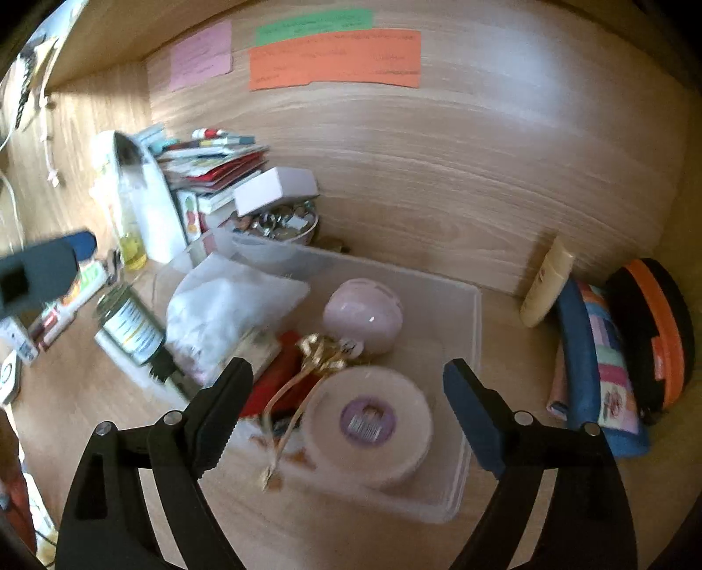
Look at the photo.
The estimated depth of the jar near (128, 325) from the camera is 133 mm.
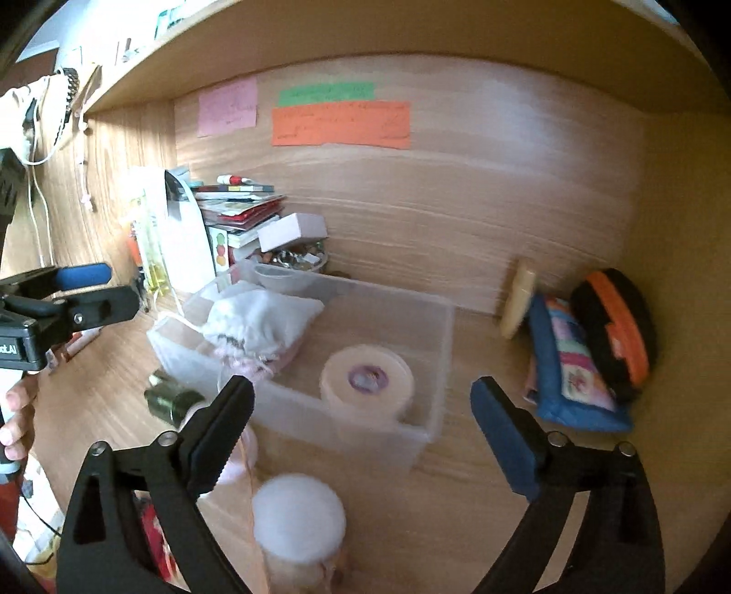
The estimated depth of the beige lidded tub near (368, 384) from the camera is 197 mm.
